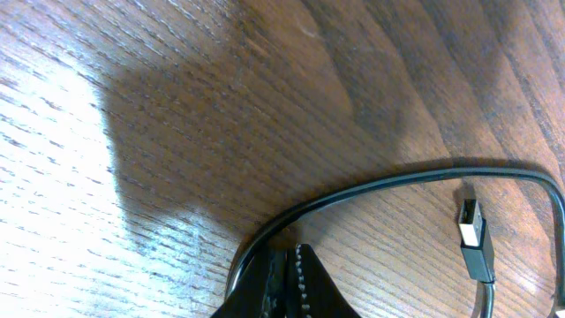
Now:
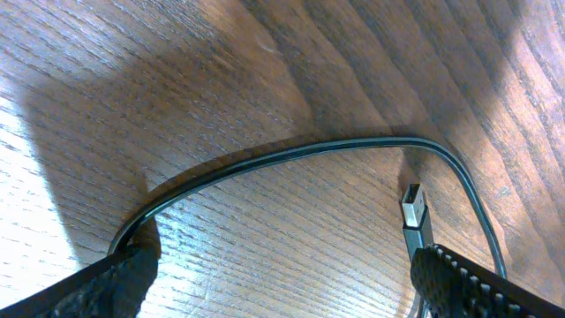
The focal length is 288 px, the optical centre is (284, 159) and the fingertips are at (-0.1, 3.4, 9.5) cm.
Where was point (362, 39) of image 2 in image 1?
[416, 23]
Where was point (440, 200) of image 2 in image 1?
[485, 207]
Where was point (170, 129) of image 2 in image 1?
[195, 125]
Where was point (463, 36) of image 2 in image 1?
[530, 20]
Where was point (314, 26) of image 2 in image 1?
[363, 6]
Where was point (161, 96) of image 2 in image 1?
[184, 87]
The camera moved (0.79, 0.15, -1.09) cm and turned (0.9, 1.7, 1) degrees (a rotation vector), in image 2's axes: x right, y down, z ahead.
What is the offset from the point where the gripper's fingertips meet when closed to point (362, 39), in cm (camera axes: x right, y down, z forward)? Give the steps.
Match in image 1: (416, 23)
Lens distortion: small
Without the rotation = (416, 23) rotated by (-0.9, -1.7, -1) degrees = (403, 28)
Disparity in x = 403 - 362 = 41 px
Pixels from centre = 403 - 284 = 119 px
Depth = (focal length * move right - pixels from centre * move ahead) / disparity = (288 * 0.79 - 119 * (-1.09)) / 41 = (227.52 - (-129.71)) / 41 = 357.23 / 41 = 8.7 cm
Right of the camera = (x - centre x) * depth / focal length = (362 - 284) * 8.7 / 288 = 2.4 cm
Down from the camera = (y - centre y) * depth / focal length = (39 - 159) * 8.7 / 288 = -3.6 cm
Offset = (right, down, depth) - fingertips = (2.4, -3.6, 8.7) - (-0.1, 3.4, 9.5) = (2.5, -7.0, -0.8) cm
Between the fingers? no
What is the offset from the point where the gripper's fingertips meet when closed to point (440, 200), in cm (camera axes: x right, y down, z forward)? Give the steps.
Match in image 1: (485, 207)
Lens distortion: small
Without the rotation = (485, 207) rotated by (-0.9, -1.7, -1) degrees = (474, 207)
Disparity in x = 474 - 440 = 34 px
Pixels from centre = 474 - 284 = 190 px
Depth = (focal length * move right - pixels from centre * move ahead) / disparity = (288 * 0.79 - 190 * (-1.09)) / 34 = (227.52 - (-207.1)) / 34 = 434.62 / 34 = 12.8 cm
Right of the camera = (x - centre x) * depth / focal length = (440 - 284) * 12.8 / 288 = 6.9 cm
Down from the camera = (y - centre y) * depth / focal length = (200 - 159) * 12.8 / 288 = 1.8 cm
Offset = (right, down, depth) - fingertips = (6.9, 1.8, 12.8) - (-0.1, 3.4, 9.5) = (7.0, -1.6, 3.3) cm
Between the fingers? no
